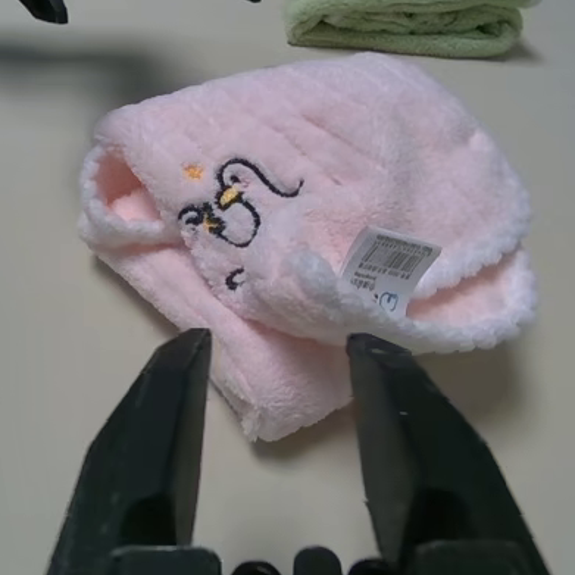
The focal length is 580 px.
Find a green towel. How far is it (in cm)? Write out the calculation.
Pixel: (421, 2)
Edges: (286, 3), (531, 3)
Apparent size = 531 - 286 = 245 px
Physical size ≈ 16.9 cm
Depth = focal length · physical size / apparent size = 580 · 16.9 / 245 = 40.0 cm
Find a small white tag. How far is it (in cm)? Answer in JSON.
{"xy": [386, 262], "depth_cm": 17.9}
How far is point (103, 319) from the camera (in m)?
0.23
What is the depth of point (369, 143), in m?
0.20
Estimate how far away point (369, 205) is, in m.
0.20
